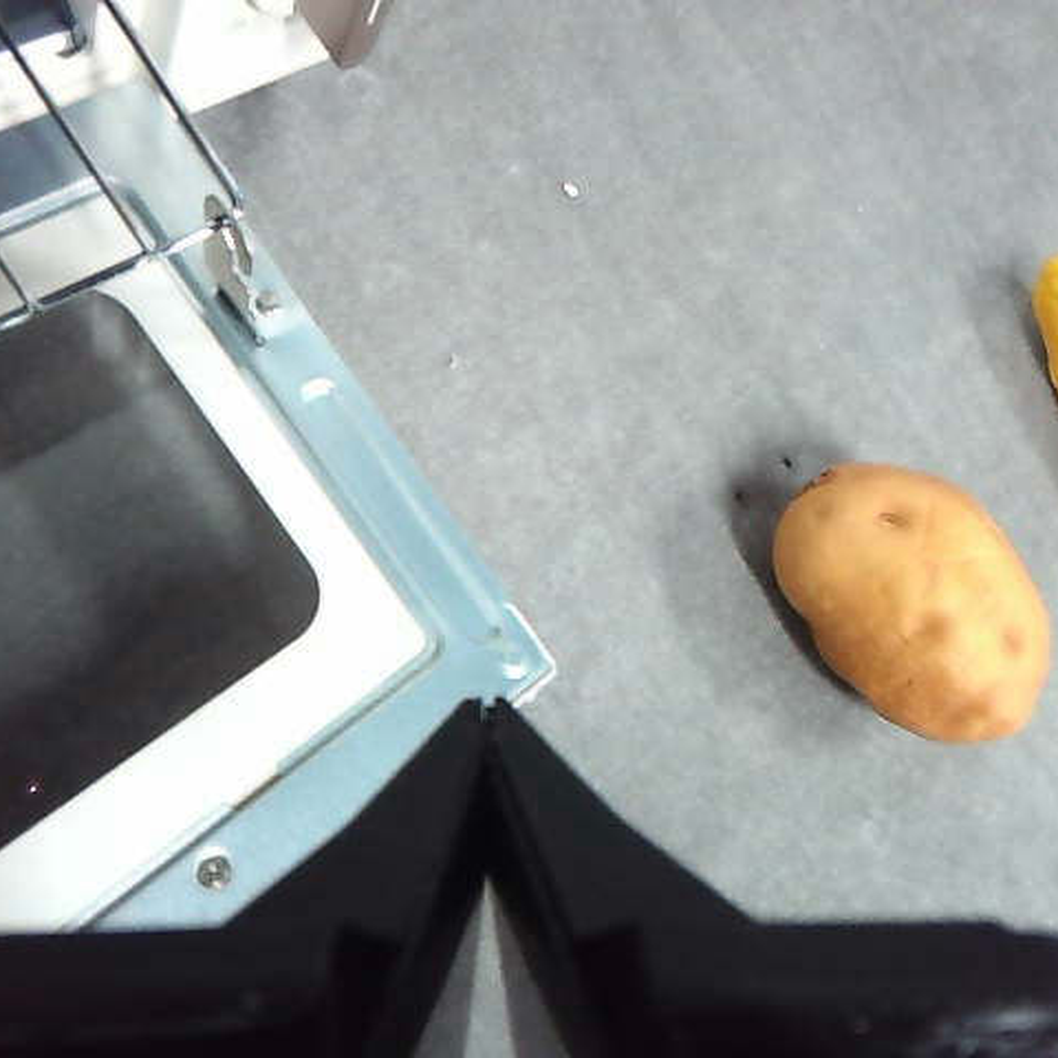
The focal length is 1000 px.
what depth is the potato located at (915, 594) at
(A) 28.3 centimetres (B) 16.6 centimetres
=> A
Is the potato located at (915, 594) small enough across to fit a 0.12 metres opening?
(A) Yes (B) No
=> A
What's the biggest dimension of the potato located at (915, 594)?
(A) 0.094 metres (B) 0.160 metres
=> A
